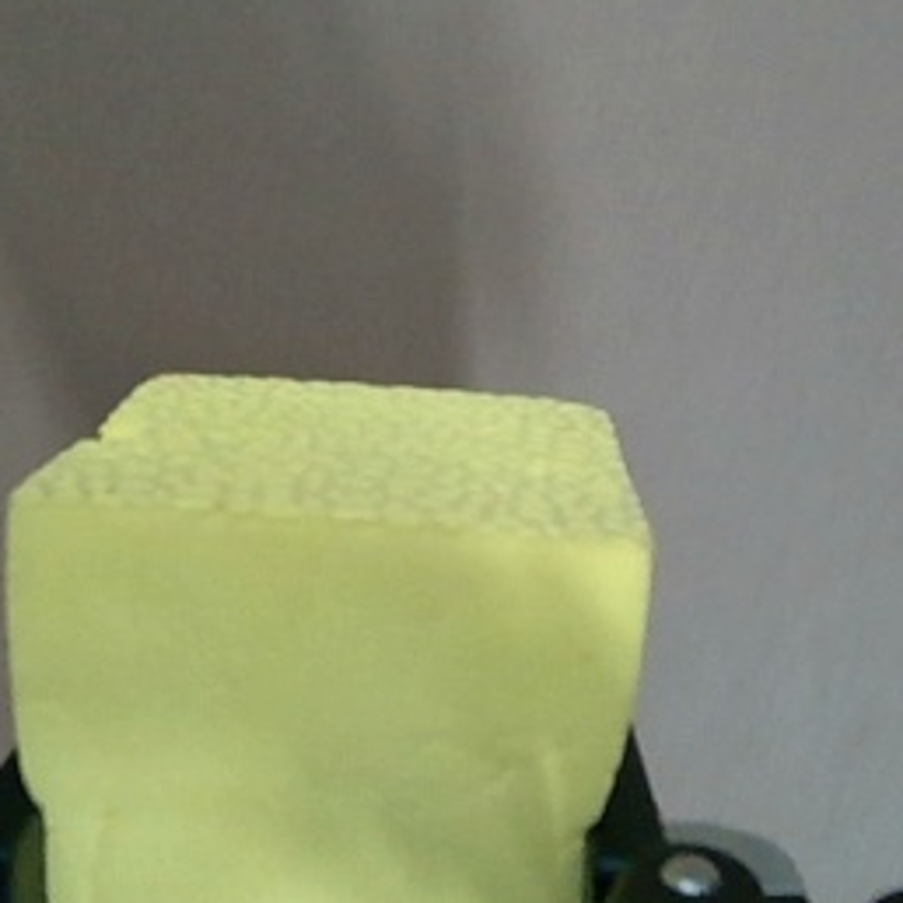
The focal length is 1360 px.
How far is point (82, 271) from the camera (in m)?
0.235
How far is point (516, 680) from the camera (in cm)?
12.1
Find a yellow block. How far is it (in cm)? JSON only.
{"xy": [330, 621], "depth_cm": 12.0}
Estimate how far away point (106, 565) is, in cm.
12.0
